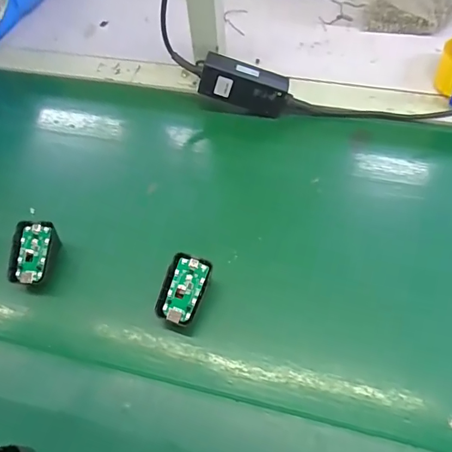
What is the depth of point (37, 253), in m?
0.45
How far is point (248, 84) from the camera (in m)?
0.56
